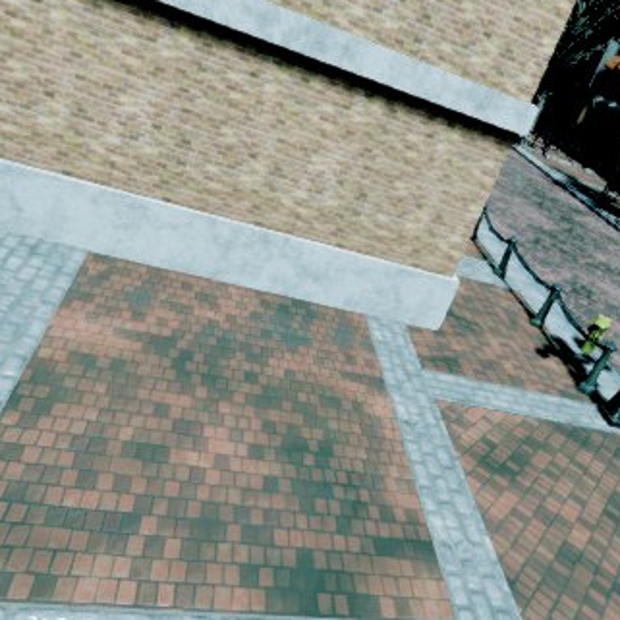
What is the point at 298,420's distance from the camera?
652 cm

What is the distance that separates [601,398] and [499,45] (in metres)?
5.33

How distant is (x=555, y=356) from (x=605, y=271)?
301 inches

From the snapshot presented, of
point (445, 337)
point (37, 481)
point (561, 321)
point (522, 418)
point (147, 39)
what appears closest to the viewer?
point (37, 481)

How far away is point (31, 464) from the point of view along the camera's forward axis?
518 centimetres

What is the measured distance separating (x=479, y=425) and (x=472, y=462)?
2.59 feet

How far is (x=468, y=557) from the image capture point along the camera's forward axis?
5.42 metres

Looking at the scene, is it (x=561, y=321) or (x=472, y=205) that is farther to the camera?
(x=561, y=321)

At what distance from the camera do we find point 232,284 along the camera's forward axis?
8713mm

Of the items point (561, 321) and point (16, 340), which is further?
point (561, 321)

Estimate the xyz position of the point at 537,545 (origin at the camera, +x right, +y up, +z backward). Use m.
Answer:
(2.27, -2.33, -5.80)

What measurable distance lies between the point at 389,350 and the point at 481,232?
7713 mm

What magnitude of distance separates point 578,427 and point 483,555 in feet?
11.0

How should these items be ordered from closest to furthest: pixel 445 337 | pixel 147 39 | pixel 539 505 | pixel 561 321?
1. pixel 539 505
2. pixel 147 39
3. pixel 445 337
4. pixel 561 321

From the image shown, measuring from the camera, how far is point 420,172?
8206 mm

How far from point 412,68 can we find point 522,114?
1.60 metres

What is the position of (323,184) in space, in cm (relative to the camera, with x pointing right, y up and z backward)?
(24, 165, -821)

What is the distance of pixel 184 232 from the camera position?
8.33m

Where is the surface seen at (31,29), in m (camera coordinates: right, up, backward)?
(-2.90, 3.01, -7.21)

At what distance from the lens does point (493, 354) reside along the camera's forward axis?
362 inches

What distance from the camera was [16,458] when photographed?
17.0ft

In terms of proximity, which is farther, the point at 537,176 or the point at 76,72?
the point at 537,176

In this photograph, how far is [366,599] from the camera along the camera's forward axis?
15.8 feet
